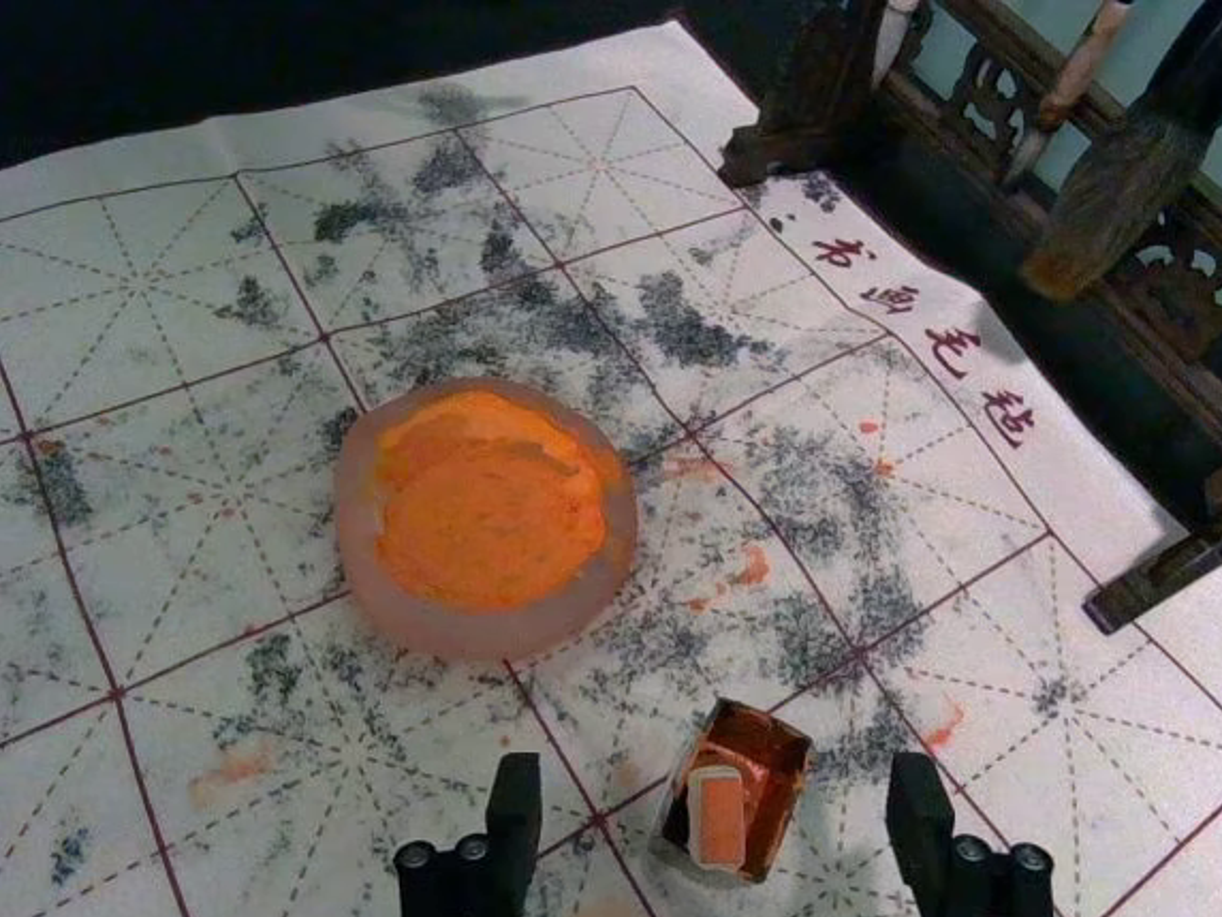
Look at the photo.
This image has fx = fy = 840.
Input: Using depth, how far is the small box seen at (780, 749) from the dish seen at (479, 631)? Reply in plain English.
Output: ~0.094 m
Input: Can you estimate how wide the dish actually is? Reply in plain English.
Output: That'd be about 0.092 m.
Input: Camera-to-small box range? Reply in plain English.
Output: That's 0.214 m.
